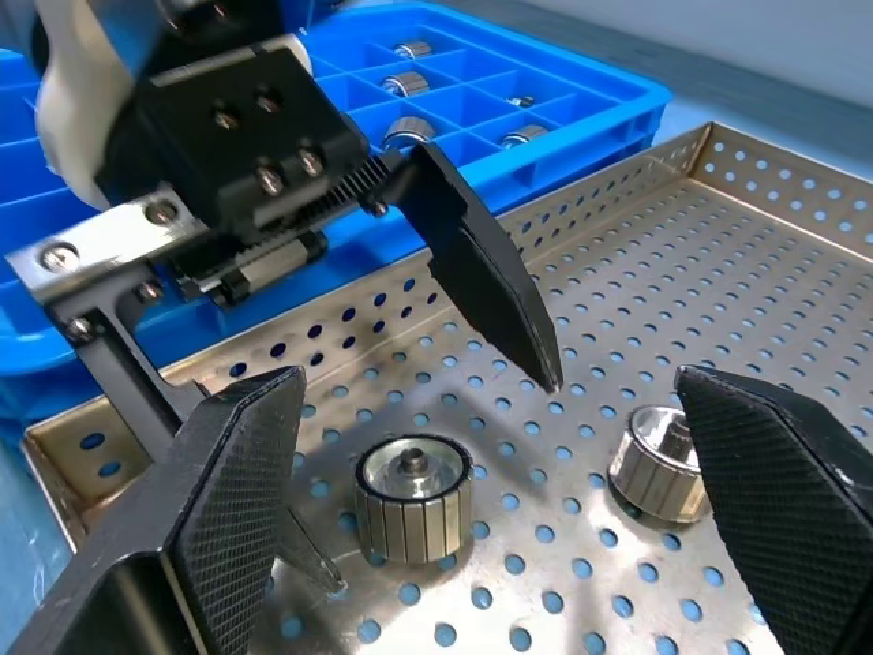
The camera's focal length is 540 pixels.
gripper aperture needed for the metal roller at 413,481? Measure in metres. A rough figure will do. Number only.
0.03
